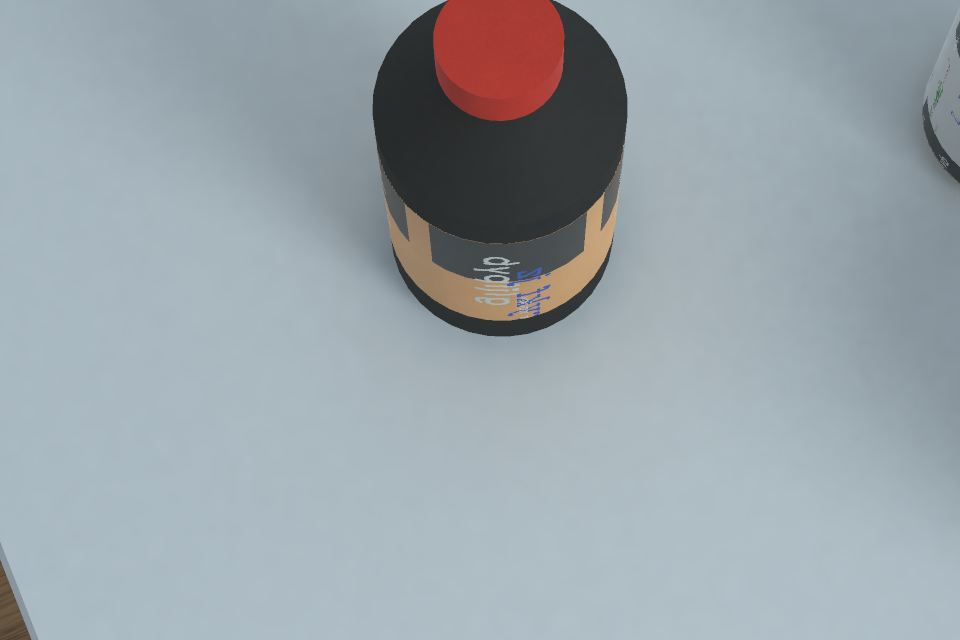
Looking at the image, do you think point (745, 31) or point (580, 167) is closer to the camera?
point (580, 167)

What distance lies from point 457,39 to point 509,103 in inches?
0.75

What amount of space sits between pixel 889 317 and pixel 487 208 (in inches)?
5.72

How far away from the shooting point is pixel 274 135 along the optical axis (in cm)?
66.8

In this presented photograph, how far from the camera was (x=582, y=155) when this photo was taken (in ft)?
1.834

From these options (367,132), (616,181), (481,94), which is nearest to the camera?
(481,94)

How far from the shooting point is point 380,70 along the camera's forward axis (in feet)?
1.884

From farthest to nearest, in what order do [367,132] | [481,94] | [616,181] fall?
1. [367,132]
2. [616,181]
3. [481,94]

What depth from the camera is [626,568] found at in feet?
2.062

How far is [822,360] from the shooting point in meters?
0.645

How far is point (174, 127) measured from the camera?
26.33 inches

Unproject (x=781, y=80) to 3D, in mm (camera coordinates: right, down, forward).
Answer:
(86, -69, 670)

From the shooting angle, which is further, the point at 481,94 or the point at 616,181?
the point at 616,181

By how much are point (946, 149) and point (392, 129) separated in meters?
0.172

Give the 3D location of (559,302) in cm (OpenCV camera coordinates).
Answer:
(2.2, -0.5, 63.2)

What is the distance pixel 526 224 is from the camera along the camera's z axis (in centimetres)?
56.3

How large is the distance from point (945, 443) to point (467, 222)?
160 millimetres

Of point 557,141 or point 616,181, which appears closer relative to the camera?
point 557,141

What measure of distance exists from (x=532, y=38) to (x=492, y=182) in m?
0.039

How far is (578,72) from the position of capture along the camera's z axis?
0.555 meters

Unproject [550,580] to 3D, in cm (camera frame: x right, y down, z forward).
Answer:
(1.9, 7.0, 62.8)

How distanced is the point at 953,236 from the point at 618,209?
0.094 metres

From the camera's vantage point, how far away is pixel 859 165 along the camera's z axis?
662 mm
